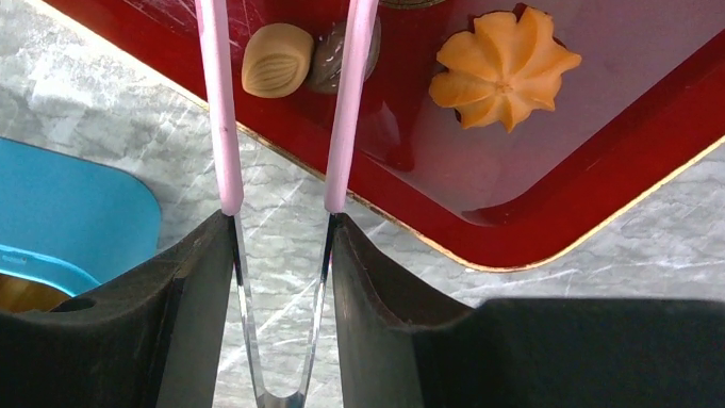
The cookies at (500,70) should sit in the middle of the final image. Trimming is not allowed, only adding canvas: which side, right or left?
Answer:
right
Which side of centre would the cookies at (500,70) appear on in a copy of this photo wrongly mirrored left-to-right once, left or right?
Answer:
left
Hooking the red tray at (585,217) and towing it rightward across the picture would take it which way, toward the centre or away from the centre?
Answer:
away from the centre
